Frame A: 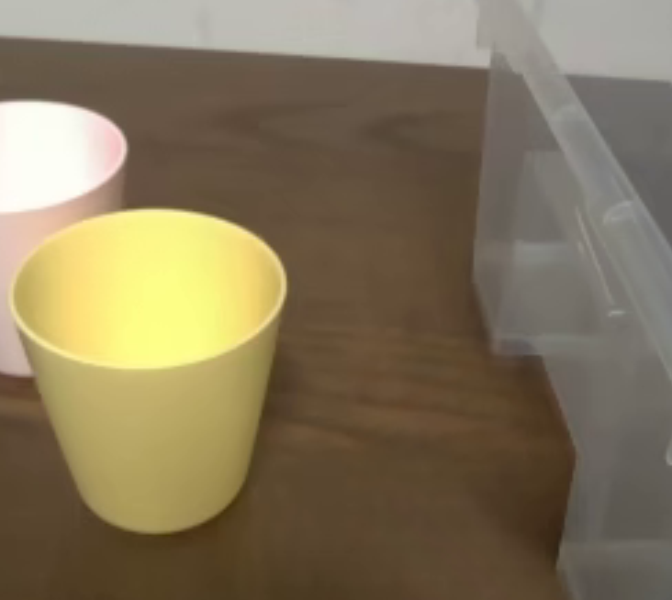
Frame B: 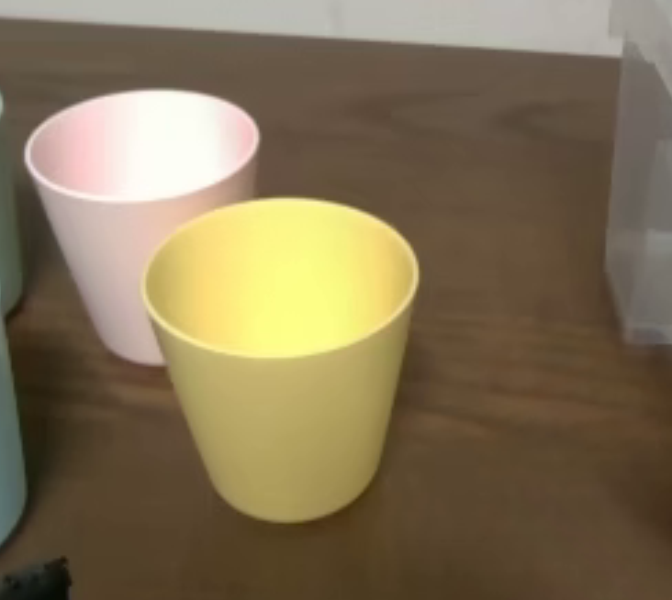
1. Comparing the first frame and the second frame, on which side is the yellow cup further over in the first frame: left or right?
left
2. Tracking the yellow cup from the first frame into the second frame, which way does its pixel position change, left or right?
right
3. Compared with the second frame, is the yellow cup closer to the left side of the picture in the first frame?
yes
